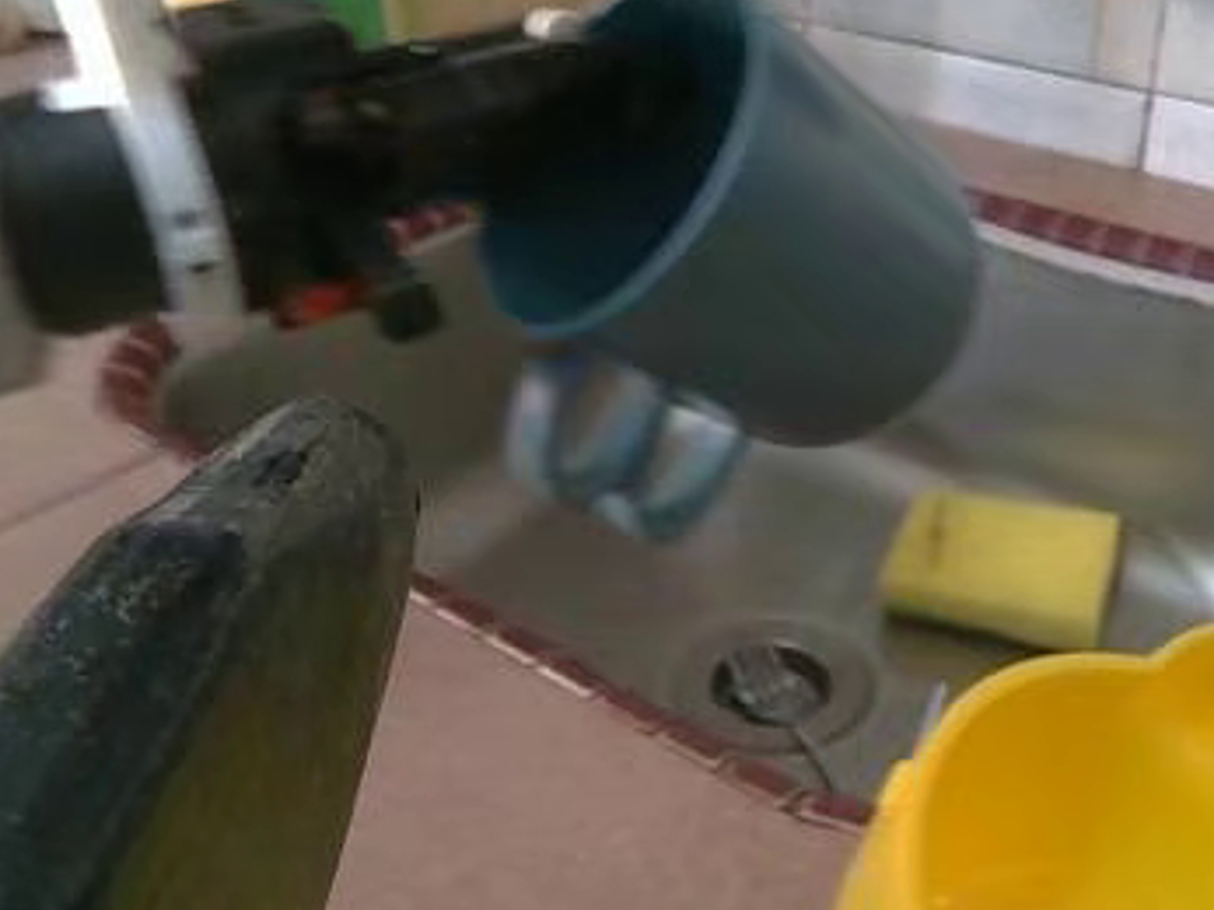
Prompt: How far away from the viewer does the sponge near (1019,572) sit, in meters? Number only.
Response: 0.606

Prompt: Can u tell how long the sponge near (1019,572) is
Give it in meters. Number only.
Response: 0.096

